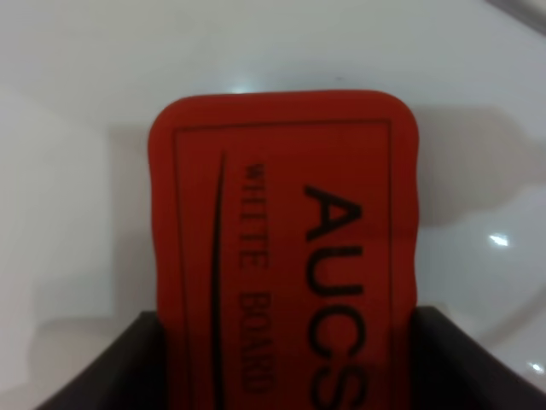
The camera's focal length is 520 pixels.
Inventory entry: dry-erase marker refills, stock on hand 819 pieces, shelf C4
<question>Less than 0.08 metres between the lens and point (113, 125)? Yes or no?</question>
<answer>no</answer>
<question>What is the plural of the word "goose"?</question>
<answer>Geese</answer>
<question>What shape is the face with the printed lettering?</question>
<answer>It looks like a rectangle with rounded corners.</answer>
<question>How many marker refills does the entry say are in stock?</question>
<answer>819 pieces</answer>
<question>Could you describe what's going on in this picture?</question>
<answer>A red, block-like item with dark lettering reading "AUCS" and "WHITE BOARD" sits in the middle of the view, with its text turned sideways. Dark gripper fingers show on either side of it near the bottom. Behind it is a pale, glossy surface with soft shadows and a few bright reflections.</answer>
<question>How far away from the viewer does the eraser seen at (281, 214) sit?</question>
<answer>It's about 0.108 metres away.</answer>
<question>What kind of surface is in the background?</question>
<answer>A pale, glossy surface</answer>
